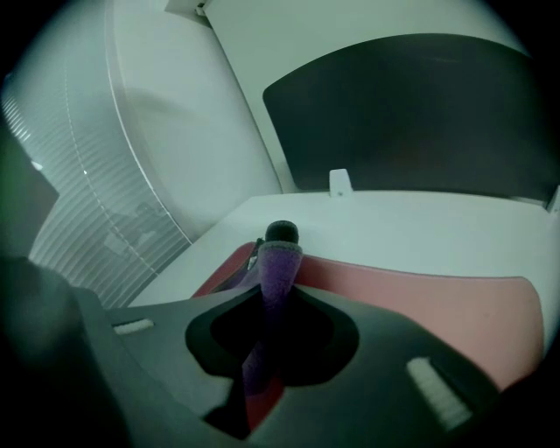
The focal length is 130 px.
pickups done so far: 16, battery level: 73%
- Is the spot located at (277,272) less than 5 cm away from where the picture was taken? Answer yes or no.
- no
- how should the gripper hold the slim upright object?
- grip it gently around the middle
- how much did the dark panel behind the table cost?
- can't tell from a photo
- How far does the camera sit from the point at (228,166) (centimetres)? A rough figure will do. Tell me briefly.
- Estimated at 46 cm.
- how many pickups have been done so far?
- 16 pickups have been done so far.
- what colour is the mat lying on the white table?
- the mat is a pinkish red.
